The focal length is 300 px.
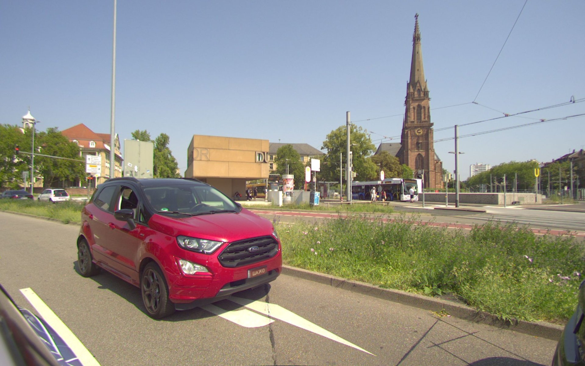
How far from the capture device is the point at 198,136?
3512 centimetres

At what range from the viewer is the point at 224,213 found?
4148mm

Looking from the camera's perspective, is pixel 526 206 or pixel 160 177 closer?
pixel 160 177

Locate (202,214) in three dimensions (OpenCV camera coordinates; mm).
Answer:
(-1082, 404, 3842)

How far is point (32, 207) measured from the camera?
18.4 metres

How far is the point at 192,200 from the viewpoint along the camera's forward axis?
217 inches

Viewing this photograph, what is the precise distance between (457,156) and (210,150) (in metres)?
25.7

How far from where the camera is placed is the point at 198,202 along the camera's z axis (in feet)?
18.2

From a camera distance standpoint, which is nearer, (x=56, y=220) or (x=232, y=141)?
(x=56, y=220)

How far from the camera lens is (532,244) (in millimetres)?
5204

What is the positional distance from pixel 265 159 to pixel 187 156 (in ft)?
43.5

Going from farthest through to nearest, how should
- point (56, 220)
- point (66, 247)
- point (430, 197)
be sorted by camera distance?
1. point (430, 197)
2. point (56, 220)
3. point (66, 247)

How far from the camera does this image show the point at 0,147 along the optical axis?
3110 inches

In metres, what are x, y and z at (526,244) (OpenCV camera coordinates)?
(4.14, 1.06, 5.28)

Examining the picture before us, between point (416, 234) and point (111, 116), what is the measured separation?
527 inches

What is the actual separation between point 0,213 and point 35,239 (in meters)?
15.0

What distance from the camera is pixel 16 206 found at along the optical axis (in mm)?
19465

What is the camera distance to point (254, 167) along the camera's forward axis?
37437 millimetres

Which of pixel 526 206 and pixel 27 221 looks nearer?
pixel 27 221

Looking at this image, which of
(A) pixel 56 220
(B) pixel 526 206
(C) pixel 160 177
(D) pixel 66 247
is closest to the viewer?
(C) pixel 160 177

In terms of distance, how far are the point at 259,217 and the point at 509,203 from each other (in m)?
42.3

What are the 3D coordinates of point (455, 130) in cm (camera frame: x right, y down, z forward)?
(1486, -440, 2698)

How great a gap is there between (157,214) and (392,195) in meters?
37.5
